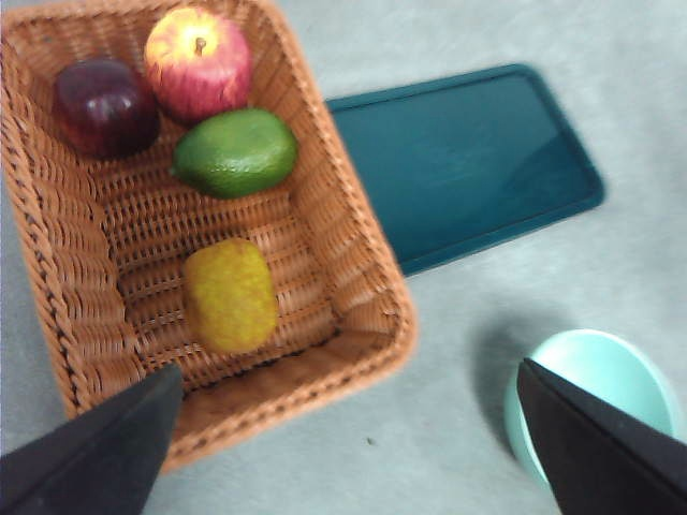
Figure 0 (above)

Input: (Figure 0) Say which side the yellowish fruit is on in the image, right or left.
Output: left
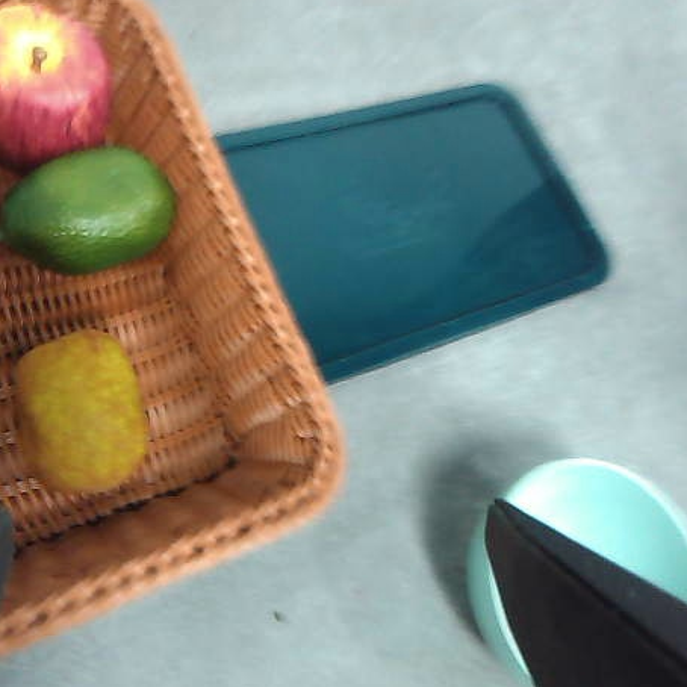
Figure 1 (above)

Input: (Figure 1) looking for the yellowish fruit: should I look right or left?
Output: left
